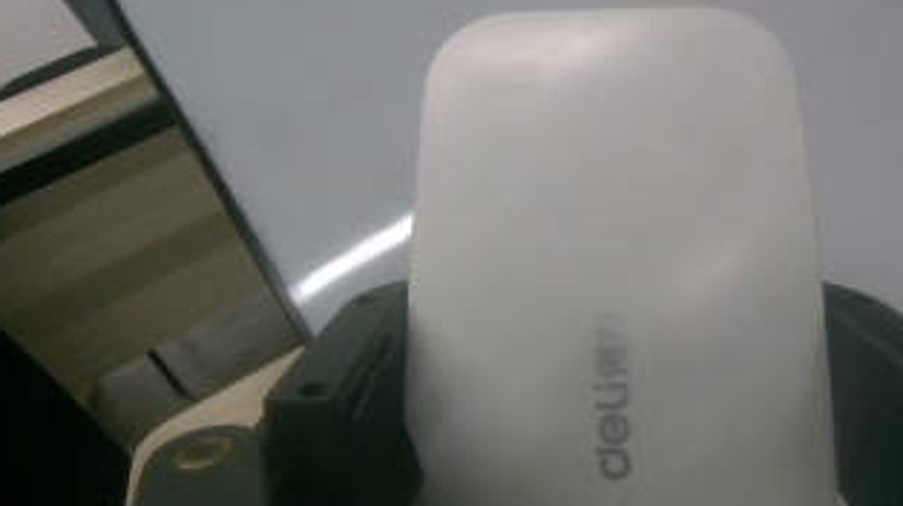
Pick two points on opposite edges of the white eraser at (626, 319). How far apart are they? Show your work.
Actual size ≈ 6.0 cm
Endpoints: (409, 319), (821, 319)
Size in pixels = 821 - 409 = 412 px
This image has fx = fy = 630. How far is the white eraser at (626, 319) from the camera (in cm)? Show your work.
Depth = focal length · actual size / size in pixels = 630 · 6.0 / 412 = 9.2 cm
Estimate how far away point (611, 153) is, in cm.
9.6
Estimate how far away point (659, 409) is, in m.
0.086
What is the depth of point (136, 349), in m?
1.385
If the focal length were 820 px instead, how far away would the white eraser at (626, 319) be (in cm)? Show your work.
Depth = focal length · actual size / size in pixels = 820 · 6.0 / 412 = 11.9 cm
